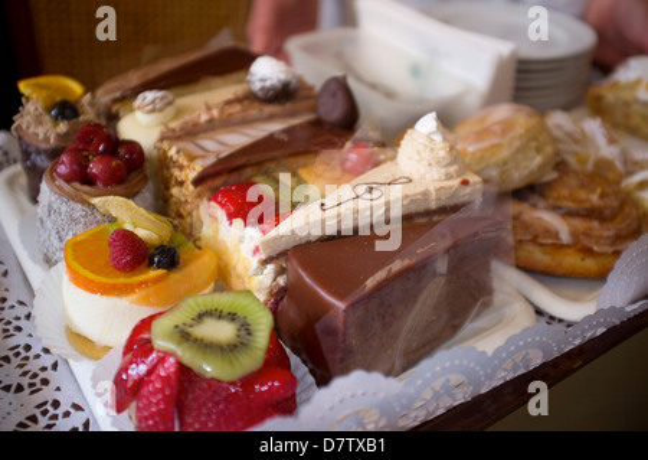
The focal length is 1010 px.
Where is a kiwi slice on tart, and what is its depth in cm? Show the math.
Position in the image: (216, 333)
Edge pixels: (151, 332), (270, 335)
Size in the image = sqrt((270 - 151)^2 + (335 - 332)^2) = 119 px
Physical size ≈ 4.5 cm
Depth = focal length * physical size / size in the image = 1010 * 4.5 / 119 = 38.2 cm
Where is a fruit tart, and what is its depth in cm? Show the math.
Position in the image: (205, 366)
Edge pixels: (114, 381), (287, 355)
Size in the image = sqrt((287 - 114)^2 + (381 - 355)^2) = 175 px
Physical size ≈ 6.6 cm
Depth = focal length * physical size / size in the image = 1010 * 6.6 / 175 = 38.1 cm
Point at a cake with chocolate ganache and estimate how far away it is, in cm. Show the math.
Position in the image: (386, 261)
Edge pixels: (303, 356), (470, 172)
Size in the image = sqrt((470 - 303)^2 + (356 - 172)^2) = 248 px
Physical size ≈ 10.8 cm
Depth = focal length * physical size / size in the image = 1010 * 10.8 / 248 = 44.0 cm
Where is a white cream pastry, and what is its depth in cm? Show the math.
Position in the image: (386, 193)
Edge pixels: (259, 245), (461, 159)
Size in the image = sqrt((461 - 259)^2 + (245 - 159)^2) = 220 px
Physical size ≈ 9.9 cm
Depth = focal length * physical size / size in the image = 1010 * 9.9 / 220 = 45.5 cm
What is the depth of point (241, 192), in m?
0.461
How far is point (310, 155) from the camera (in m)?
0.504
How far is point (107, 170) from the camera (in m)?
0.461
